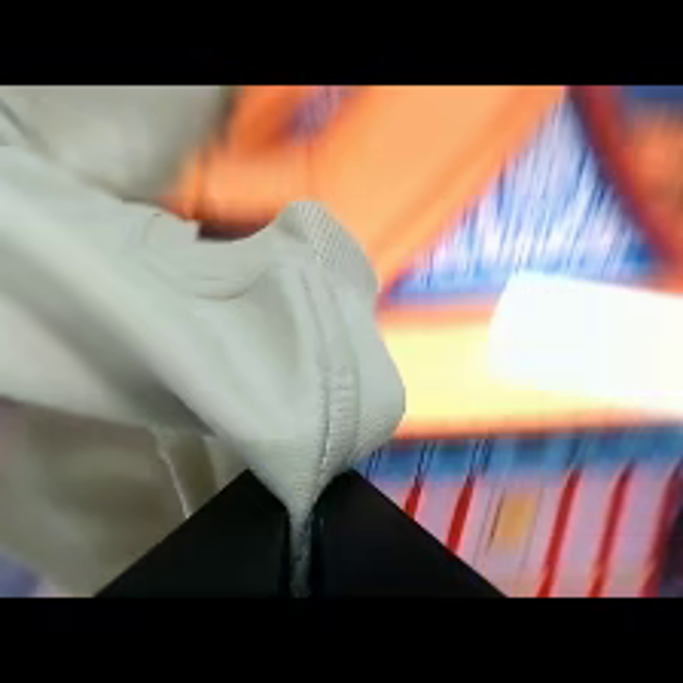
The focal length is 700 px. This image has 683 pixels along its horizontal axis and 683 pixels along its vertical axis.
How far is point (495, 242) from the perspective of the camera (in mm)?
507
